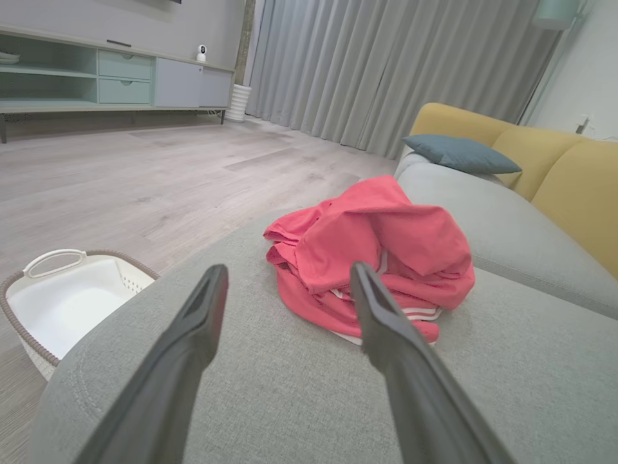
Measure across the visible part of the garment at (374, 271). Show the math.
Actual span ≈ 19.0 cm
Endpoints: (290, 309), (461, 232)
Apparent span = √((461 − 290)² + (309 − 232)²) = 188 px
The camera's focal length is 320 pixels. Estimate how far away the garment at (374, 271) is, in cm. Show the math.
Distance from the camera = focal length × actual span / apparent span = 320 × 19.0 / 188 = 32.3 cm
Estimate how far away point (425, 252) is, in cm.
30.3
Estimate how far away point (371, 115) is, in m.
3.586
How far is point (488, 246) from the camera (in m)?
0.689
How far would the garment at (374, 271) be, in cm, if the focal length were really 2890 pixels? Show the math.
Distance from the camera = focal length × actual span / apparent span = 2890 × 19.0 / 188 = 292.1 cm
